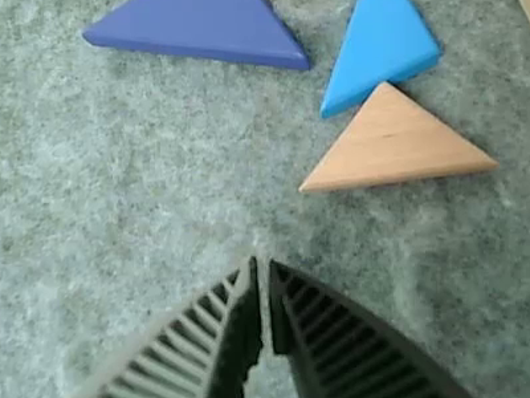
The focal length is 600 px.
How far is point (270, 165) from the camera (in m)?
0.159
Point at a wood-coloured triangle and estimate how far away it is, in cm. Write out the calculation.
Position in the image: (396, 145)
Edge pixels: (386, 82), (399, 182)
Apparent size = sqrt((399 - 386)^2 + (182 - 82)^2) = 101 px
True size ≈ 2.5 cm
Depth = focal length * true size / apparent size = 600 * 2.5 / 101 = 14.9 cm
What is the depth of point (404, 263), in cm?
14.9
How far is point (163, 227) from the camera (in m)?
0.159
